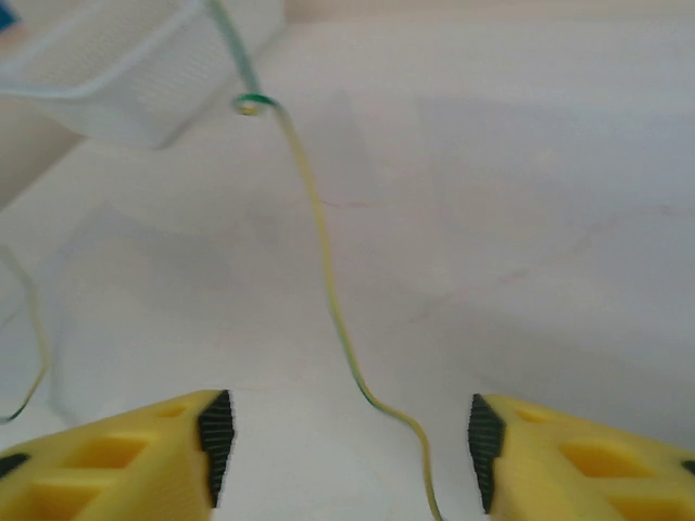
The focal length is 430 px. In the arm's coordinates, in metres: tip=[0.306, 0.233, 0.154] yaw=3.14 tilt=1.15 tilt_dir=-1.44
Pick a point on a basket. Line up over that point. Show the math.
Basket: pixel (131, 76)
Going straight down, the gripper lands at: (435, 509)
Gap right in the image ≈ -0.238 m
Gap up in the image ≈ 0.361 m
Image right, in the arm's axes = (cos(yaw), sin(yaw)) = (cos(3.14), sin(3.14)) = (-1.000, 0.002)
Image up, in the arm's axes = (-sin(yaw), cos(yaw)) = (-0.002, -1.000)
Move = gap right * image right + gap up * image up = -0.238 * (-1.000, 0.002) + 0.361 * (-0.002, -1.000) = (0.237, -0.361) m
Goal = tip + move = (0.306, 0.233) + (0.237, -0.361) = (0.543, -0.128) m
Length of the move = sqrt(0.237^2 + (-0.361)^2) = 0.432 m
Lined up before moving (within 0.02 m)? 0.432 >= 0.02, so no
